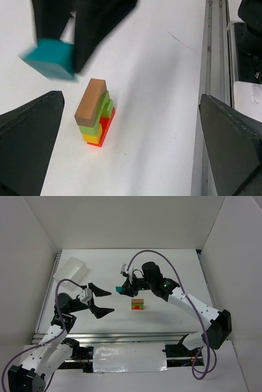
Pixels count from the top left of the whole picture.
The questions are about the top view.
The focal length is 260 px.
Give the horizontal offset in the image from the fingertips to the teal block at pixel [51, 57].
2.2 in left
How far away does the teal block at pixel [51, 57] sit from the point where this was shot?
about 6.9 in
